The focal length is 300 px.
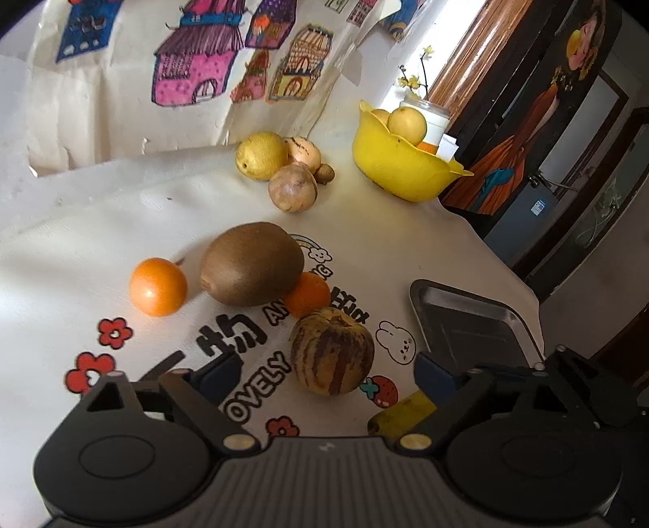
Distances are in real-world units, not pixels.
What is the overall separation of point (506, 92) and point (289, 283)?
2.679 feet

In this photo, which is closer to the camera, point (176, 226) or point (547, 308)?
point (176, 226)

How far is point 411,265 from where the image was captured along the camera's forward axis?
334 millimetres

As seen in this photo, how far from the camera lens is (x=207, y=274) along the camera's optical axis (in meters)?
0.162

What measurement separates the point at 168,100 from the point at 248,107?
0.096m

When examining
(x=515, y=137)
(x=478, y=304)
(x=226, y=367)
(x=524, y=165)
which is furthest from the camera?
(x=524, y=165)

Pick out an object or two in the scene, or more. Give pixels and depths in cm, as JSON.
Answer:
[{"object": "brown kiwi", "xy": [252, 264], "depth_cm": 16.3}, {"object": "metal tray", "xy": [475, 321], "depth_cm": 31.0}, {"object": "yellow bowl", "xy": [400, 167], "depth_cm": 40.1}, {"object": "striped pepino melon", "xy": [332, 351], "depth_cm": 14.5}, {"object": "lemon", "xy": [262, 155], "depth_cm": 27.6}]

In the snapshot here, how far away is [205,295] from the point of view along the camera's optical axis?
18.3 centimetres

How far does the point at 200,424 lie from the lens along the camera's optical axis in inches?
2.49

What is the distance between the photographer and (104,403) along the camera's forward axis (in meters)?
0.068

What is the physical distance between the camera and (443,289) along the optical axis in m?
0.305

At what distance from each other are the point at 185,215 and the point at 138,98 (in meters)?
0.105

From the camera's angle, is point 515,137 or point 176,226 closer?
point 176,226

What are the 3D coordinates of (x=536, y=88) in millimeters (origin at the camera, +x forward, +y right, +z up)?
(618, 650, 598)

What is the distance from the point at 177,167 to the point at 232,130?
6.5 centimetres

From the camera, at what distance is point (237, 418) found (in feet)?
0.460

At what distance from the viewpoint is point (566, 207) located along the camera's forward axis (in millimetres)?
1719

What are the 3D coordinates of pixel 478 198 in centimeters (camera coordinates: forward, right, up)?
(100.5, 57.0, 31.1)
